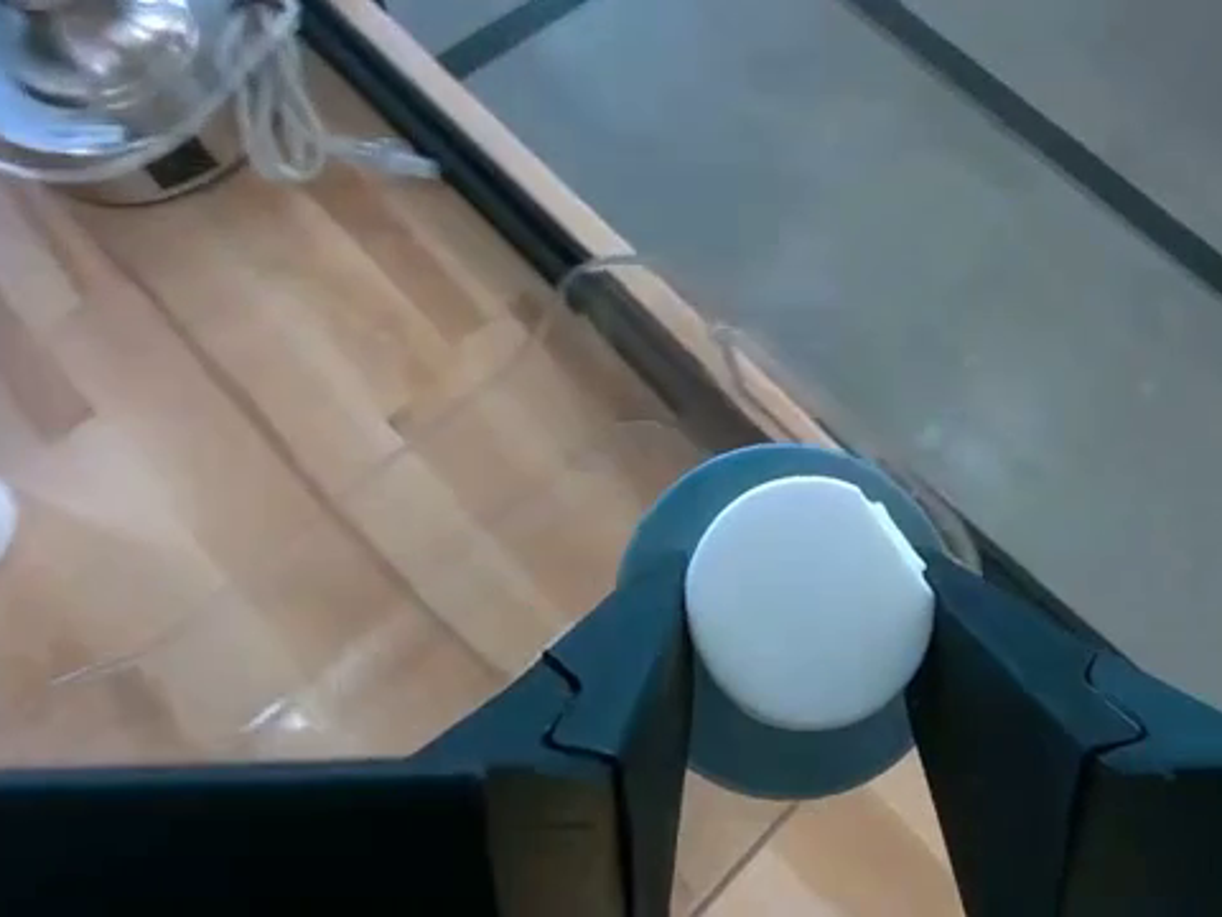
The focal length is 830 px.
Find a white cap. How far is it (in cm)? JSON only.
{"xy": [808, 589], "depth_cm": 8.9}
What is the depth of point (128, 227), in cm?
38.5
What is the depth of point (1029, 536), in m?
1.254
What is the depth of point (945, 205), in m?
1.455
